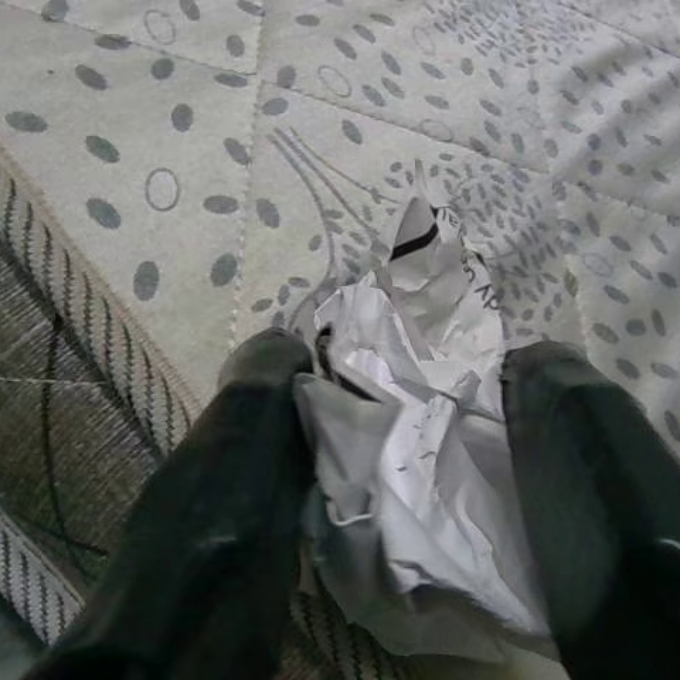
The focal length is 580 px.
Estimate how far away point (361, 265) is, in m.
0.14
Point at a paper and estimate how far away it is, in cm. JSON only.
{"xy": [412, 520], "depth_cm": 7.4}
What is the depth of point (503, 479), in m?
0.09
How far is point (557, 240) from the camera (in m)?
0.17
